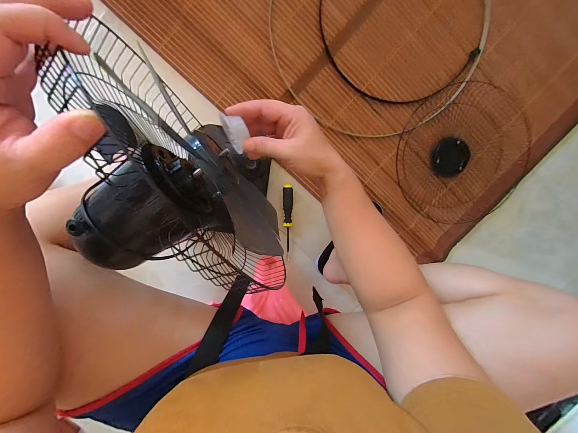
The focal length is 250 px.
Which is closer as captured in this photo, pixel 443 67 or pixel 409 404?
pixel 409 404

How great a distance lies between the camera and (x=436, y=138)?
0.66m

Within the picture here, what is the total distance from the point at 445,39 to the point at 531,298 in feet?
2.13

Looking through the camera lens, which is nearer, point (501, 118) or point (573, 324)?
point (573, 324)

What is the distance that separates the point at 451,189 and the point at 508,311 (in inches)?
17.79

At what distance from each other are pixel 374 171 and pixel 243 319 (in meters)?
0.48

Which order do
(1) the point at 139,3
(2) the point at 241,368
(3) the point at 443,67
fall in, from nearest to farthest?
(2) the point at 241,368 → (1) the point at 139,3 → (3) the point at 443,67

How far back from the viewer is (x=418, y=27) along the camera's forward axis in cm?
62.6

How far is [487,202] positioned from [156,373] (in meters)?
0.84

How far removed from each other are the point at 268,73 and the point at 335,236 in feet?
1.55

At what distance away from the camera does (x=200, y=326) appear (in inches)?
14.51

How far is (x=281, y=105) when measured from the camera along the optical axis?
10.98 inches

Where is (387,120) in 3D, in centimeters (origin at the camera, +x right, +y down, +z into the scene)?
(25.4, -24.6, 64.7)

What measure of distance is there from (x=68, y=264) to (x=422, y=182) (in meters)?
0.73

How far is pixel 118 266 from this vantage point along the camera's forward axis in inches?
11.42

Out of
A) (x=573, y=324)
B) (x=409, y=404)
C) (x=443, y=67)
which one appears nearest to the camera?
(x=409, y=404)

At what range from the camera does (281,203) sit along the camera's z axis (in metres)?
0.66

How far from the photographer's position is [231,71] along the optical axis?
611 mm

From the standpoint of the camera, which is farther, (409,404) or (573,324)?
(573,324)

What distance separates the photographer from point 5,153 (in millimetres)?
137

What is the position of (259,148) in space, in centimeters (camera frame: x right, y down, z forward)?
(-3.5, -7.9, 29.1)

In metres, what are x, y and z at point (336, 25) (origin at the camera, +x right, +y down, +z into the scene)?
(0.114, -0.458, 0.604)

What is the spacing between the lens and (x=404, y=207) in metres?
0.67
